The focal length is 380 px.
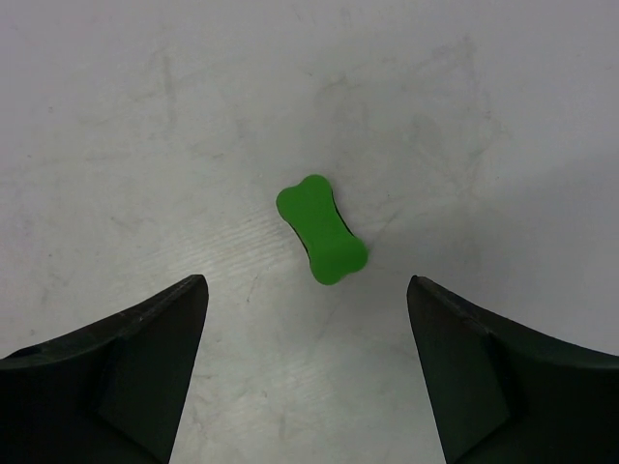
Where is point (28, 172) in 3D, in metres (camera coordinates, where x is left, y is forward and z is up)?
(0.216, 0.292, 0.045)

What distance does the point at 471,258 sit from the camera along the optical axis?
27.1 cm

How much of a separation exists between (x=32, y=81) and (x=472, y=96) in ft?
1.103

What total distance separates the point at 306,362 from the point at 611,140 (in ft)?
0.886

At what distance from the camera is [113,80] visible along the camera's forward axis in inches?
11.45

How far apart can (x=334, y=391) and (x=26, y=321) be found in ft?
0.783

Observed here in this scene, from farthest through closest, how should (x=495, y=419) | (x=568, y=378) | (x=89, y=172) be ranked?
(x=89, y=172) → (x=495, y=419) → (x=568, y=378)

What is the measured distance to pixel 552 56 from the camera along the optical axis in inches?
10.73

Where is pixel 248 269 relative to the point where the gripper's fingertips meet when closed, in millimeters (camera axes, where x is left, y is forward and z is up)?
(41, 130, -9)

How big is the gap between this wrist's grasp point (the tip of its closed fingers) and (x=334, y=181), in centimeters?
14.2

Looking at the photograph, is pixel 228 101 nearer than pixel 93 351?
No

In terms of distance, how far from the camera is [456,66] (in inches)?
10.88

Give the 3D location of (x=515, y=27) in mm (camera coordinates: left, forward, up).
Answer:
(-152, 275, 148)

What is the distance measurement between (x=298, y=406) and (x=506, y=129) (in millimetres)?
250

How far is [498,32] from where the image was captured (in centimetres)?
27.5

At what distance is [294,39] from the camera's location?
284mm

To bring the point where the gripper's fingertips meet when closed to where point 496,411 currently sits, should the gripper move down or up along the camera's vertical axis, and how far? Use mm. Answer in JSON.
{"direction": "down", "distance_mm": 20}

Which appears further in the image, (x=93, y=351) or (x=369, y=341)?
(x=369, y=341)

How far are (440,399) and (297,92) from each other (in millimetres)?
233

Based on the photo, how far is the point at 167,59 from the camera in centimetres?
28.9

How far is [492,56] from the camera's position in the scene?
0.902ft

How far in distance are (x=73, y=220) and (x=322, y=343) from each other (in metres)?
0.210

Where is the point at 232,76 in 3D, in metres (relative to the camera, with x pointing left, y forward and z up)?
(0.056, 0.286, 0.116)

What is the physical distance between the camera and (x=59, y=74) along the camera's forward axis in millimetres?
293

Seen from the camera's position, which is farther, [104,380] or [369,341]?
[369,341]

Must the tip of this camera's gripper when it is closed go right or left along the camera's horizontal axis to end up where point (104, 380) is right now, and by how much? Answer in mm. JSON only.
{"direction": "left", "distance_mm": 39}

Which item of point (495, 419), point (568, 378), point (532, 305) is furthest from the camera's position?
point (532, 305)
